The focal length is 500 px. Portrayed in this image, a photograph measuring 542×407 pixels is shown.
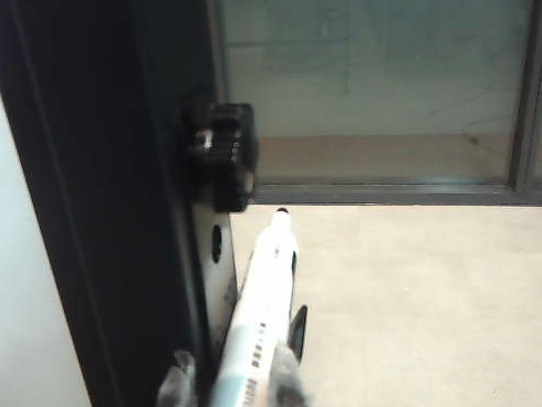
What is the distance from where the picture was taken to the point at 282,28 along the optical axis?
5.380 ft

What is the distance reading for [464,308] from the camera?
1361 millimetres

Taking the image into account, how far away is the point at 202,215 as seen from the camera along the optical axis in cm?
9.9

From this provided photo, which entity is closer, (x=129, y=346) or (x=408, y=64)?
(x=129, y=346)

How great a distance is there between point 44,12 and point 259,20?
65.63 inches

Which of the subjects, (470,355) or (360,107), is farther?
(360,107)

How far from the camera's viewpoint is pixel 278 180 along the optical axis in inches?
75.79

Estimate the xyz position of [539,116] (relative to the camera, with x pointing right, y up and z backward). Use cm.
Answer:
(88.7, 28.7, -164.7)

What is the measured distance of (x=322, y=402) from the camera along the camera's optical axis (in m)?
1.13

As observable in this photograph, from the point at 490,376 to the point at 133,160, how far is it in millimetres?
1255

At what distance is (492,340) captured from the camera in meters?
1.25

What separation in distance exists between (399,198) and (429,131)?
0.887 feet

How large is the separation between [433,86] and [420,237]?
0.51 m

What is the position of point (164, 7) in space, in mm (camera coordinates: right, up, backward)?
(-17, 32, -81)

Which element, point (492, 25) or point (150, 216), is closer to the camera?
point (150, 216)

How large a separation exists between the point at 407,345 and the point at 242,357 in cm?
123.7

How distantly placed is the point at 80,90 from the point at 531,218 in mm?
1902

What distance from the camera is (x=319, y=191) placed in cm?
188.9

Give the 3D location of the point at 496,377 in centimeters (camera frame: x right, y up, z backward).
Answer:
(50.7, -39.1, -115.2)

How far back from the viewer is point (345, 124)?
1776mm

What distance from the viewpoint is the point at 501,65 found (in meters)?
1.61

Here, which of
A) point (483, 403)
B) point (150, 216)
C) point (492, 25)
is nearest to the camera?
point (150, 216)

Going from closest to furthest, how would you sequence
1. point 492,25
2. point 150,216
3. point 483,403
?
point 150,216 < point 483,403 < point 492,25
